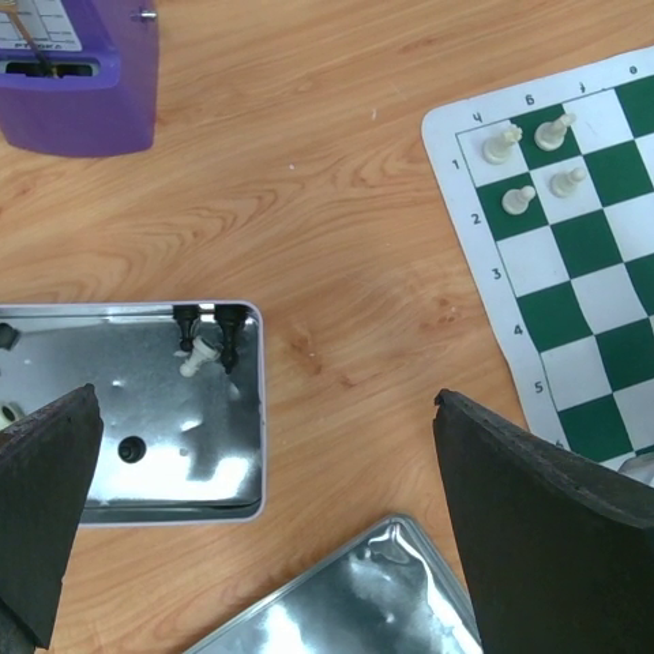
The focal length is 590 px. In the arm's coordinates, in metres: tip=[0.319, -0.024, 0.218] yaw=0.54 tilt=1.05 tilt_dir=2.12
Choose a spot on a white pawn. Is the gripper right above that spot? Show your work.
White pawn: at (500, 143)
Going straight down, the gripper lands at: (273, 416)
Offset right in the picture ~ 0.139 m
Offset up in the picture ~ 0.167 m
Picture right, in the arm's axes = (cos(yaw), sin(yaw)) = (cos(0.54), sin(0.54)) = (0.858, 0.514)
Picture up, in the arm's axes = (-sin(yaw), cos(yaw)) = (-0.514, 0.858)
Move = offset right * picture right + offset up * picture up = 0.139 * (0.858, 0.514) + 0.167 * (-0.514, 0.858) = (0.033, 0.215) m
New position = tip + move = (0.319, -0.024) + (0.033, 0.215) = (0.352, 0.191) m
Distance to move = sqrt(0.033**2 + 0.215**2) = 0.218 m
Lined up (within 0.02 m)? 0.218 >= 0.02, so no
